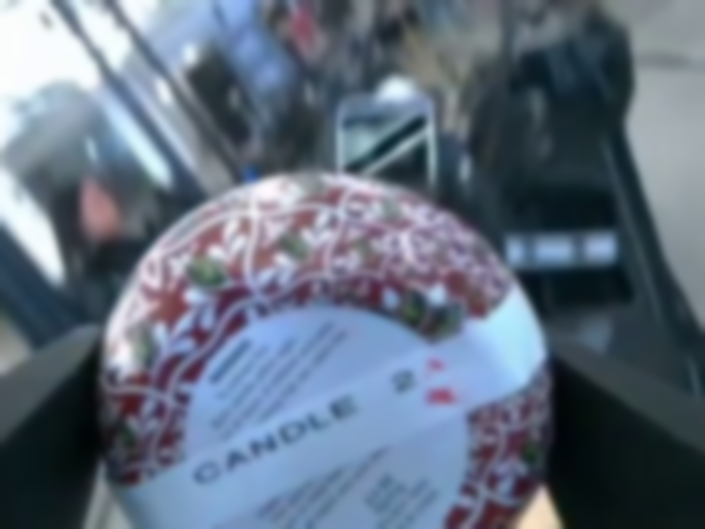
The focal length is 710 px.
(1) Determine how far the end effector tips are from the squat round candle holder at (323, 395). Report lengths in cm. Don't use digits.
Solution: Two centimetres
